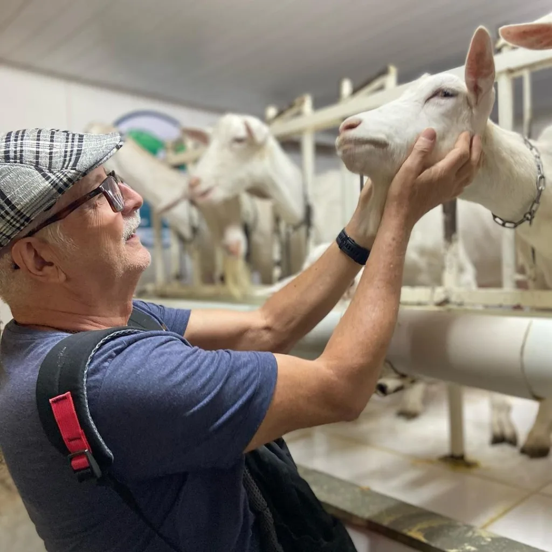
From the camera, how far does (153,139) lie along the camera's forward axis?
254 cm

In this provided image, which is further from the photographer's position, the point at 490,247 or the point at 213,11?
the point at 490,247

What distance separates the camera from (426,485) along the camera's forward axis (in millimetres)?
1309

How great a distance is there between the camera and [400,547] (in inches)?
40.1

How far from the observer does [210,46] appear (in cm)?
175

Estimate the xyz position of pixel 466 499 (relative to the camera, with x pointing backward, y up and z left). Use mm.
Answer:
(-1220, -512, -436)

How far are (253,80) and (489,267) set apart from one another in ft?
3.63

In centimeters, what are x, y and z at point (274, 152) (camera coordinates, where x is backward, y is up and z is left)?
(-197, 46, 1)

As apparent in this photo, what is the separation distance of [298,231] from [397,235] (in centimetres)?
135

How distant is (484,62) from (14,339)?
0.80 meters

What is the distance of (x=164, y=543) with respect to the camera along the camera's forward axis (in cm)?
69

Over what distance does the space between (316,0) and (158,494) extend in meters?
1.19

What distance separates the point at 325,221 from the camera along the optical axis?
203 cm

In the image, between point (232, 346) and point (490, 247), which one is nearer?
point (232, 346)

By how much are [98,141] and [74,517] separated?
1.61 feet

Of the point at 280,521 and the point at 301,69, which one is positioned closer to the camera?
the point at 280,521

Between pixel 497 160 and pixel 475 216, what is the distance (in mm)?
809

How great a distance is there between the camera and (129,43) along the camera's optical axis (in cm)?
173

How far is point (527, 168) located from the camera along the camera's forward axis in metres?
1.00

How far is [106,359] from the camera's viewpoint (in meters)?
0.62

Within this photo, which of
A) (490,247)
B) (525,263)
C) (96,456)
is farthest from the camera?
(490,247)

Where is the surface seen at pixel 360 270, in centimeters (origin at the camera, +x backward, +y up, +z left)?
(-100, 1, -16)

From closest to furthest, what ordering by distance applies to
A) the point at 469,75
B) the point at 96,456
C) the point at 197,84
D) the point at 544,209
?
the point at 96,456
the point at 469,75
the point at 544,209
the point at 197,84
